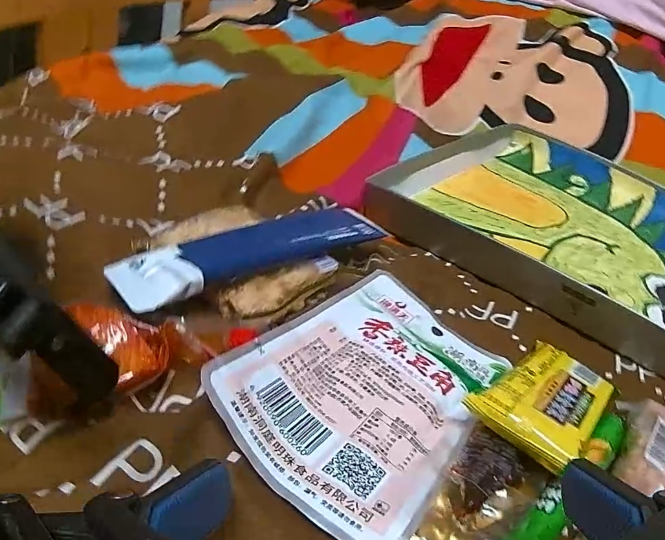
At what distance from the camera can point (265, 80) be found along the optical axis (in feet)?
1.557

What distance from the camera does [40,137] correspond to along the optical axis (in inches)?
12.54

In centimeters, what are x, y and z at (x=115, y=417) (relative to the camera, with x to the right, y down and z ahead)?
(-9.0, 5.6, 19.0)

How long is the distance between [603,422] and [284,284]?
0.582ft

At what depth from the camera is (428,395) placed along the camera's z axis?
225 mm

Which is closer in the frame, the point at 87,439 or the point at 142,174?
the point at 87,439

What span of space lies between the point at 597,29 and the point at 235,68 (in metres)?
0.512

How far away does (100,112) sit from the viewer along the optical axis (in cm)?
40.7

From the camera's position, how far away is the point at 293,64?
21.95 inches

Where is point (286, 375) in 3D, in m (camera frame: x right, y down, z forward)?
(-0.019, 0.042, 0.205)

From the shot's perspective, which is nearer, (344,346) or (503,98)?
(344,346)

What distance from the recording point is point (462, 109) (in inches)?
21.48

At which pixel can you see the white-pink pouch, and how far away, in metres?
[349,396], 0.213 metres

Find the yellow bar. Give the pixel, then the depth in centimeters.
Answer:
[542, 403], 20.7 centimeters

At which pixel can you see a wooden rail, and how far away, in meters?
(12, 18), 0.427 meters

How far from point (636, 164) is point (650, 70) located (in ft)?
0.616

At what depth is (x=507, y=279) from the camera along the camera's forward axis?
1.072 ft

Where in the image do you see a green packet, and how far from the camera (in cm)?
(541, 529), 16.6 cm

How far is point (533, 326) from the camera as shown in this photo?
0.995 feet

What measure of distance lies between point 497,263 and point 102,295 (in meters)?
0.243

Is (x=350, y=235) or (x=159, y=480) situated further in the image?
(x=350, y=235)
